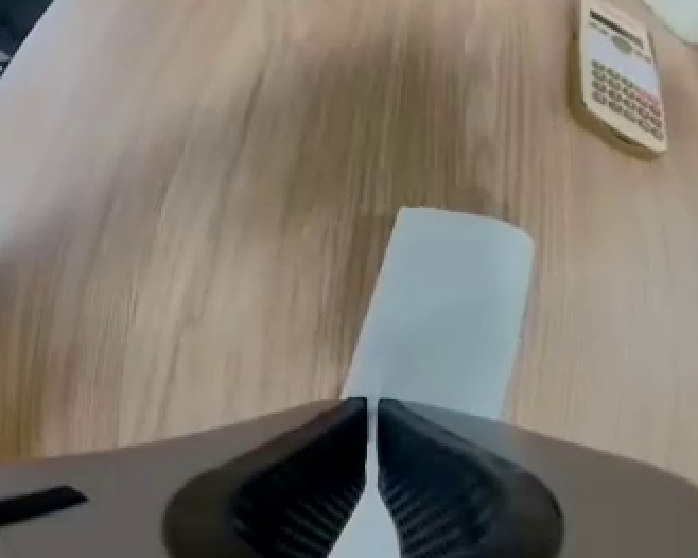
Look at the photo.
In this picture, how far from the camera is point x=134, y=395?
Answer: About 13.5 cm.
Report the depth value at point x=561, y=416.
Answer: About 12.8 cm.
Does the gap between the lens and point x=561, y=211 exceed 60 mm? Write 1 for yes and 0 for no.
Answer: 1
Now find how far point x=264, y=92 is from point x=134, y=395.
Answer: About 16.5 cm.
